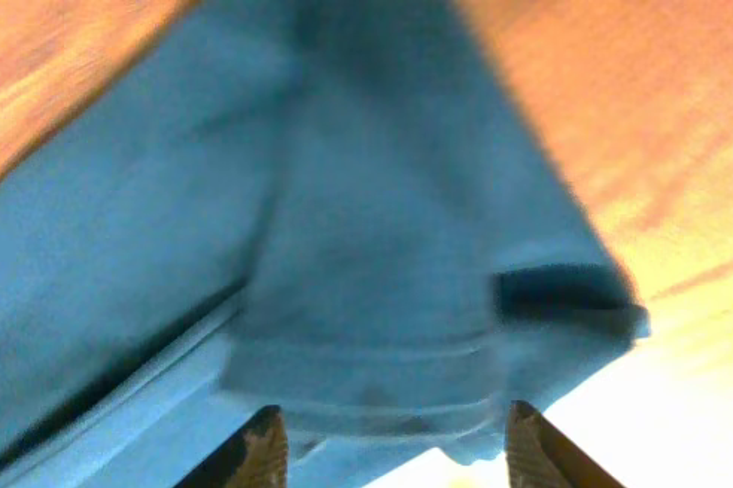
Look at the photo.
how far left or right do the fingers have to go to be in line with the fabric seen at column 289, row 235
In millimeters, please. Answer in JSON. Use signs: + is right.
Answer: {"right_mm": -41}
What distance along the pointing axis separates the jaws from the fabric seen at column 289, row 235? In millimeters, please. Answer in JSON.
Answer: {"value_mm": 105}
